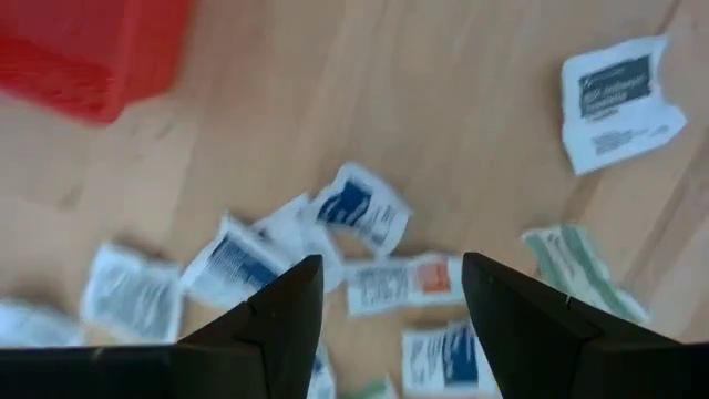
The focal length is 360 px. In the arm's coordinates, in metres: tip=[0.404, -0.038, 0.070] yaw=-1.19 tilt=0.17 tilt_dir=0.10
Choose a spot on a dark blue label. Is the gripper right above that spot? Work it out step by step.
Dark blue label: at (346, 206)
Going straight down, the gripper lands at: (371, 215)
Error right in the image ≈ -0.013 m
Error up in the image ≈ 0.004 m
Image right, in the arm's axes = (cos(yaw), sin(yaw)) = (cos(-1.19), sin(-1.19)) = (0.372, -0.928)
Image up, in the arm's axes = (-sin(yaw), cos(yaw)) = (0.928, 0.372)
Move = error right × image right + error up × image up = -0.013 × (0.372, -0.928) + 0.004 × (0.928, 0.372) = (-0.001, 0.014) m
Goal = tip + move = (0.404, -0.038) + (-0.001, 0.014) = (0.403, -0.024) m
Length of the move = √((-0.001)² + 0.014²) = 0.014 m
Lined up (within 0.02 m)? 0.014 < 0.02, so yes
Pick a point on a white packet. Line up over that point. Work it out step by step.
White packet: at (622, 120)
Going straight down, the gripper lands at: (371, 215)
Error right in the image ≈ 0.119 m
Error up in the image ≈ 0.046 m
Image right, in the arm's axes = (cos(yaw), sin(yaw)) = (cos(-1.19), sin(-1.19)) = (0.372, -0.928)
Image up, in the arm's axes = (-sin(yaw), cos(yaw)) = (0.928, 0.372)
Move = error right × image right + error up × image up = 0.119 × (0.372, -0.928) + 0.046 × (0.928, 0.372) = (0.087, -0.093) m
Goal = tip + move = (0.404, -0.038) + (0.087, -0.093) = (0.491, -0.131) m
Length of the move = √(0.087² + (-0.093)²) = 0.127 m
Lined up before moving (within 0.02 m)? 0.127 ≥ 0.02, so no
